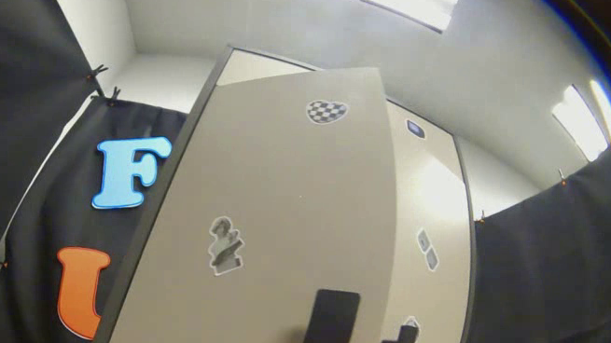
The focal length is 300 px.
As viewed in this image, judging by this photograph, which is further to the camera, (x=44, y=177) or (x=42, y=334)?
(x=44, y=177)

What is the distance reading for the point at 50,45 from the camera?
0.66 m

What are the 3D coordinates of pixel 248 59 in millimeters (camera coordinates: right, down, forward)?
(-92, -257, 555)

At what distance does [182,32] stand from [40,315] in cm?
244.6

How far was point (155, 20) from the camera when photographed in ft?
6.44

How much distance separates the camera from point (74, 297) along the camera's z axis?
0.56m

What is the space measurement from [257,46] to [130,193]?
1.85 m

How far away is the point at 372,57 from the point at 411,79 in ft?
1.23

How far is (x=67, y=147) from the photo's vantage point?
2.772 feet

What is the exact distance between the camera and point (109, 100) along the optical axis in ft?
3.68

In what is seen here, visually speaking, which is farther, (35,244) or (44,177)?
(44,177)

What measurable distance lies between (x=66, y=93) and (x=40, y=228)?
609mm

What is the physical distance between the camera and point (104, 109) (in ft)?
3.53

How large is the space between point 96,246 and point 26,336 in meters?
0.40

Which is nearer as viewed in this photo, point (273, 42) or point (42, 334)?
point (42, 334)

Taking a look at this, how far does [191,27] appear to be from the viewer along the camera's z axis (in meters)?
2.07

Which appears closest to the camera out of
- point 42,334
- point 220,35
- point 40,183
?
point 42,334

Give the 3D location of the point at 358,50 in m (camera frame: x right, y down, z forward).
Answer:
(0.479, -1.044, 2.102)

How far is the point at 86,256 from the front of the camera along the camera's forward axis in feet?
2.15

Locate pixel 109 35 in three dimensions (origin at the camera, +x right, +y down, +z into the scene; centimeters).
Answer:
(-129.4, -129.1, 171.3)

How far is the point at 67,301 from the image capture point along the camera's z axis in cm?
54.4

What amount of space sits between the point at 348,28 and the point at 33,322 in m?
2.47

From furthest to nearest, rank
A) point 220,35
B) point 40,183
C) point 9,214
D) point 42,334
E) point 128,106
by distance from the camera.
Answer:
1. point 220,35
2. point 128,106
3. point 40,183
4. point 9,214
5. point 42,334
